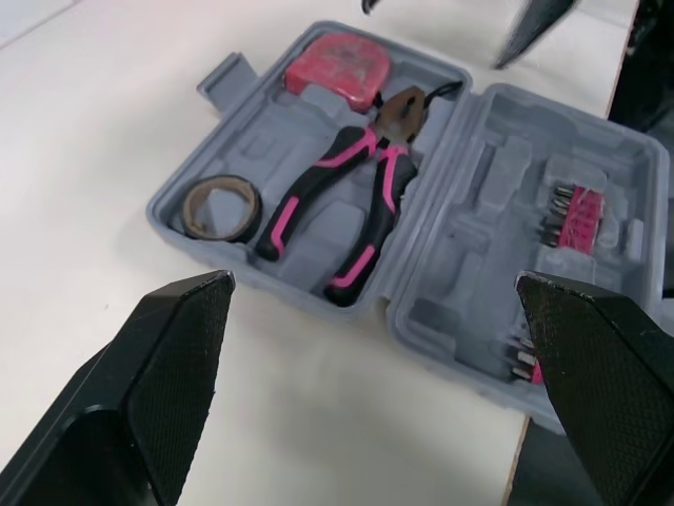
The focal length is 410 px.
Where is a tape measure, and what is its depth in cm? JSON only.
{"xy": [339, 63], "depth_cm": 27.3}
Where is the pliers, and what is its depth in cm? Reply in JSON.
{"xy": [389, 187], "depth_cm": 22.6}
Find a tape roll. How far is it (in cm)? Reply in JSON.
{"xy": [220, 206], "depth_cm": 22.2}
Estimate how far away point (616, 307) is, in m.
0.072
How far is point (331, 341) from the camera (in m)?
0.198
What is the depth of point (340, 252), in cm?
21.6
